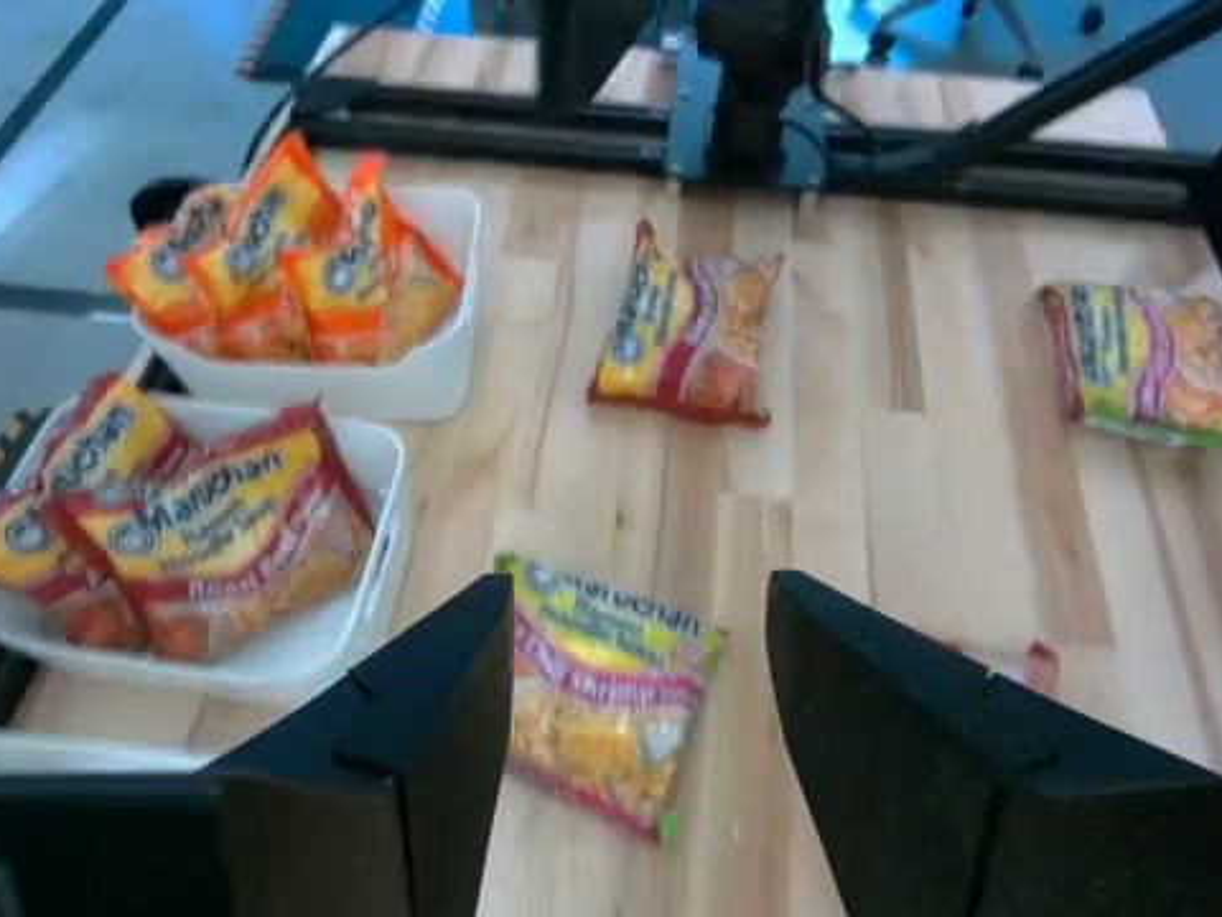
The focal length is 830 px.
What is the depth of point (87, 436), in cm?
41.2
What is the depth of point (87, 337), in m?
1.690
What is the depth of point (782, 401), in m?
0.547
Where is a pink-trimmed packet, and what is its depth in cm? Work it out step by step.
Position in the image: (607, 689)
Edge pixels: (551, 792), (620, 589)
Apparent size = √((620 - 551)² + (792 - 589)²) = 214 px
Physical size ≈ 10.5 cm
Depth = focal length · physical size / apparent size = 830 · 10.5 / 214 = 40.7 cm
